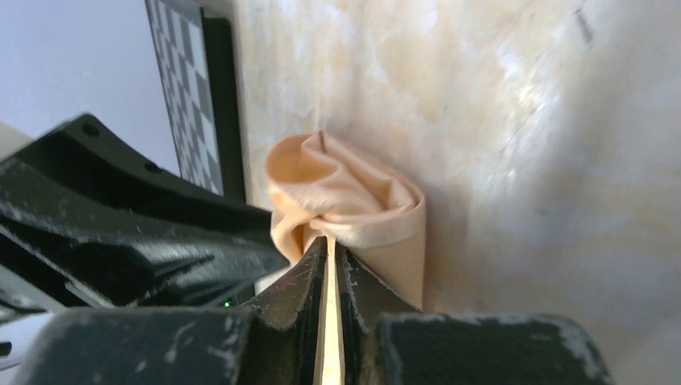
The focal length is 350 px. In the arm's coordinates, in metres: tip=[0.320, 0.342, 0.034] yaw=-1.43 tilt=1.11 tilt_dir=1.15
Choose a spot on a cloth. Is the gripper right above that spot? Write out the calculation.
Cloth: at (346, 200)
Spot straight below the gripper: (331, 242)
Offset right in the picture ~ 0.020 m
Offset up in the picture ~ 0.027 m
Picture right, in the arm's axes = (cos(yaw), sin(yaw)) = (cos(-1.43), sin(-1.43)) = (0.140, -0.990)
Picture up, in the arm's axes = (-sin(yaw), cos(yaw)) = (0.990, 0.140)
Move = offset right * picture right + offset up * picture up = 0.020 * (0.140, -0.990) + 0.027 * (0.990, 0.140) = (0.030, -0.016) m
Goal = tip + move = (0.320, 0.342) + (0.030, -0.016) = (0.350, 0.326) m
Length of the move = sqrt(0.030**2 + (-0.016)**2) = 0.034 m
Lined up (within 0.02 m)? 0.034 >= 0.02, so no
